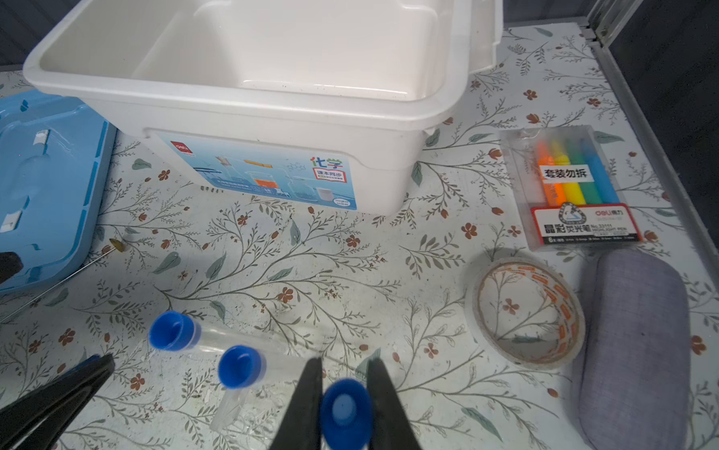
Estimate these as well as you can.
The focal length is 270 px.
Judging by eye, pixel (571, 224) is 0.280 metres from the camera.
distance from pixel (535, 265) to the thin rod @ (82, 269) is roughly 0.493 metres
In camera coordinates, the white bin @ (392, 160) has a depth of 0.203 metres.
In this image, the depth of the thin rod @ (82, 269) is roughly 0.306 metres.
